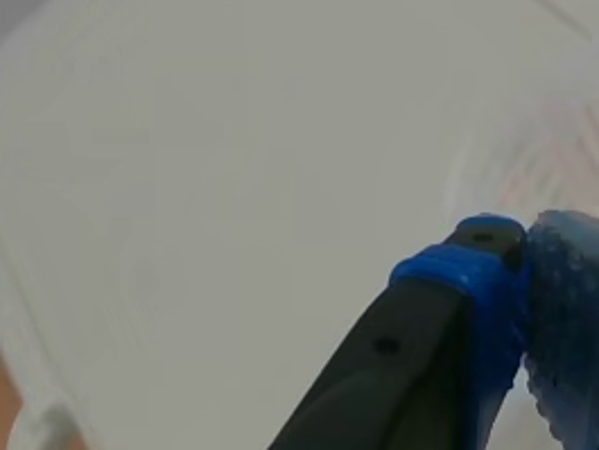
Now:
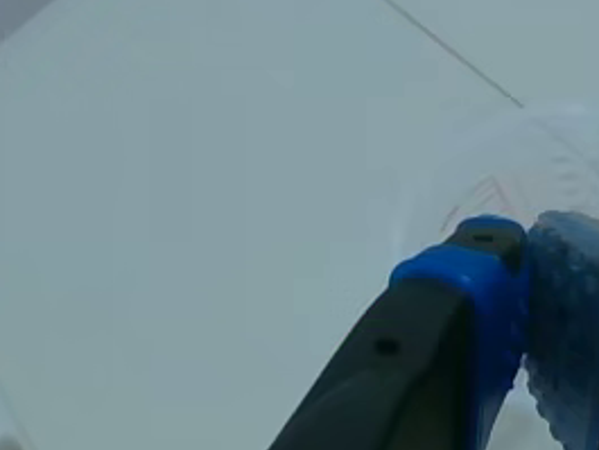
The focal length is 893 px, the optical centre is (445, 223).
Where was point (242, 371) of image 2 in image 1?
[298, 334]
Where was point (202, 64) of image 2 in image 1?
[251, 10]
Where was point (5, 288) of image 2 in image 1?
[55, 251]
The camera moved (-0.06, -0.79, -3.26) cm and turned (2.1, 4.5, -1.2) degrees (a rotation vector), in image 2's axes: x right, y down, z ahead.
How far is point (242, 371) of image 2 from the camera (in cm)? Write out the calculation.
Match in image 1: (298, 334)
Lens distortion: small
Without the rotation = (298, 334) rotated by (-2.1, -4.5, 1.2) degrees = (221, 366)
Parallax in x = 221 - 242 = -21 px
Pixels from centre = 221 - 445 = -224 px
Depth = (focal length * move right - pixels from centre * move ahead) / parallax = (893 * (-0.06) - (-224) * (-3.26)) / (-21) = (-53.58 - 730.24) / (-21) = -783.82 / (-21) = 37.3 cm
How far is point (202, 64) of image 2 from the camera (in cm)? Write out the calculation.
Match in image 1: (251, 10)
Lens distortion: small
Without the rotation = (251, 10) rotated by (-2.1, -4.5, 1.2) degrees = (182, 36)
Parallax in y = 36 - 64 = -28 px
Pixels from centre = 36 - 223 = -187 px
Depth = (focal length * move down - pixels from centre * move ahead) / parallax = (893 * (-0.79) - (-187) * (-3.26)) / (-28) = (-705.47 - 609.62) / (-28) = -1315.09 / (-28) = 47.0 cm
